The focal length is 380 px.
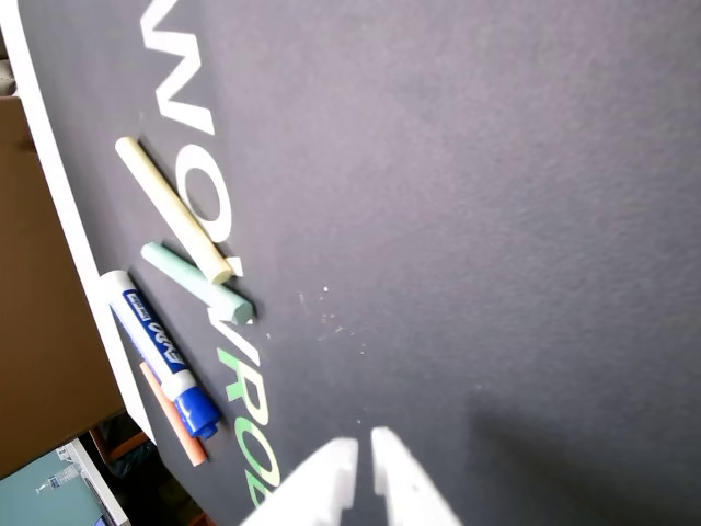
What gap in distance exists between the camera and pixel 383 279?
101 mm

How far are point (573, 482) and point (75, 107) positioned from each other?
0.29 meters

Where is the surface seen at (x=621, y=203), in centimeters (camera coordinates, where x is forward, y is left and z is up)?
(6.1, -4.4, 1.0)

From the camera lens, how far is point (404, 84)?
7.9 centimetres

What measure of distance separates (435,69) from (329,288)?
6.7cm

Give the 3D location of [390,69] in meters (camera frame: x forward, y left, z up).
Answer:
(0.081, -0.009, 0.042)

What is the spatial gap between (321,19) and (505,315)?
0.258 ft

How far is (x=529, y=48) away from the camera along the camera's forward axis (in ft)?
0.20

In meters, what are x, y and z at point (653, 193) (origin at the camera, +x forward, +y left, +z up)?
(0.058, -0.047, 0.011)

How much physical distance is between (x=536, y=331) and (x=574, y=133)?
0.04 metres

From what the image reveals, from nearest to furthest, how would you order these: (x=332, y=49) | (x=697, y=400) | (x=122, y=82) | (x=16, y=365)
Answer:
(x=697, y=400) → (x=332, y=49) → (x=122, y=82) → (x=16, y=365)

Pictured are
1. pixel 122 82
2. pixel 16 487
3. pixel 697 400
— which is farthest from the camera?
pixel 16 487

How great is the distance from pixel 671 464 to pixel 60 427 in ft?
1.95

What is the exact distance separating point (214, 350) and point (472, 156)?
6.63 inches

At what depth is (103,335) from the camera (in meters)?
0.38

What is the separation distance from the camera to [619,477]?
0.07 m

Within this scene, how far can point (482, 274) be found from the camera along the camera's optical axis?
0.267 ft

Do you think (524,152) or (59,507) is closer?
(524,152)

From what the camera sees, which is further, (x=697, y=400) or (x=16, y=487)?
(x=16, y=487)

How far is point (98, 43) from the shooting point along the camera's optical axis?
174mm

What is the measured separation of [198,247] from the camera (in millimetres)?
156

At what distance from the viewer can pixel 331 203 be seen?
0.345 feet
